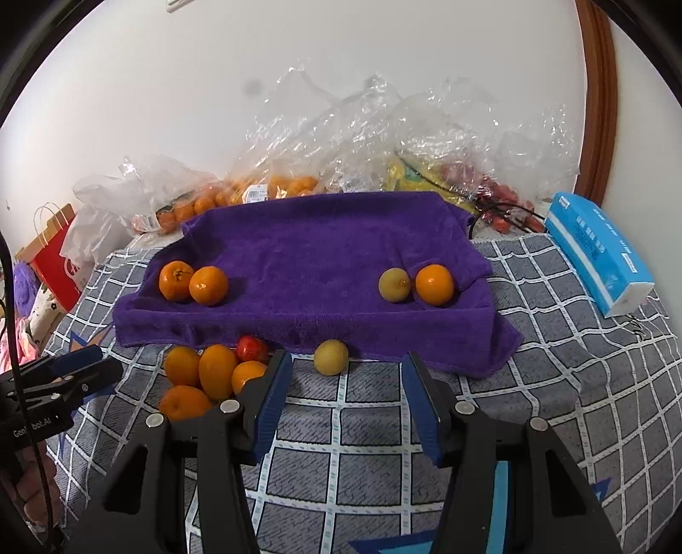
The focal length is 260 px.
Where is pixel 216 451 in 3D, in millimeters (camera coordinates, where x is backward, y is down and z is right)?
(-54, 43, -35)

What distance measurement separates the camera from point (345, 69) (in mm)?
316

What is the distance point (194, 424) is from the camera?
68mm

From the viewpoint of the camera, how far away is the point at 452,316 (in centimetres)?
16.4

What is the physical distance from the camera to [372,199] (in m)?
0.32

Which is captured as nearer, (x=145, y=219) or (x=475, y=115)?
(x=475, y=115)

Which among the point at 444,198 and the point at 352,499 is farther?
the point at 444,198

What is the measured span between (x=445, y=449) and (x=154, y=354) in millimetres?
250

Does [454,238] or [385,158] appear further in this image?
[385,158]

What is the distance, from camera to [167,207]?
364 mm

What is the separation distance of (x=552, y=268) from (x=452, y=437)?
10.22 inches

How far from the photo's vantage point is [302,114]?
1.102 feet

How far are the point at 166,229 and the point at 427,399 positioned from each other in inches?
19.39

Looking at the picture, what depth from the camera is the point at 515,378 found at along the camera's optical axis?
0.15 meters

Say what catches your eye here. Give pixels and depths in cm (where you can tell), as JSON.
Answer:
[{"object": "blue tissue pack", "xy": [597, 255]}, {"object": "red fruit", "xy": [252, 347], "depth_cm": 17.8}, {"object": "small orange", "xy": [434, 284], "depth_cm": 19.9}, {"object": "yellow-green fruit", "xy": [394, 284], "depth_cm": 21.0}, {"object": "yellow fruit", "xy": [330, 357], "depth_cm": 17.3}, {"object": "purple towel", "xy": [320, 264], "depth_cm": 27.0}]

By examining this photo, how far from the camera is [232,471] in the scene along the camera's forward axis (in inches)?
1.96

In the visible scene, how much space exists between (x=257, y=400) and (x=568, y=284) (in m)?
0.29

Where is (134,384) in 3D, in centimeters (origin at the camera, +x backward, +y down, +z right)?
(-17.2, 8.7, -19.5)
